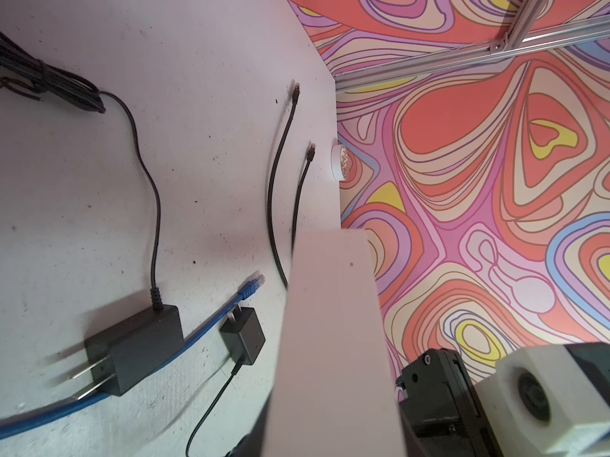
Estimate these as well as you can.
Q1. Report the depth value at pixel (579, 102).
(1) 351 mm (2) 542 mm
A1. 2

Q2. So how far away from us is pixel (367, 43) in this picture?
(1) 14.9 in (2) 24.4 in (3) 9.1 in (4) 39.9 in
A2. 2

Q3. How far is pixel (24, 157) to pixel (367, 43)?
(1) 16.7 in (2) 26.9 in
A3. 2

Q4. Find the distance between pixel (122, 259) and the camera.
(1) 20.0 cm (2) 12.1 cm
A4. 1

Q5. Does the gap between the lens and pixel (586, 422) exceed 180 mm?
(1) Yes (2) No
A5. 2

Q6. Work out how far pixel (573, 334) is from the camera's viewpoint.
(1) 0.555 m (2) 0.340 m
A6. 1

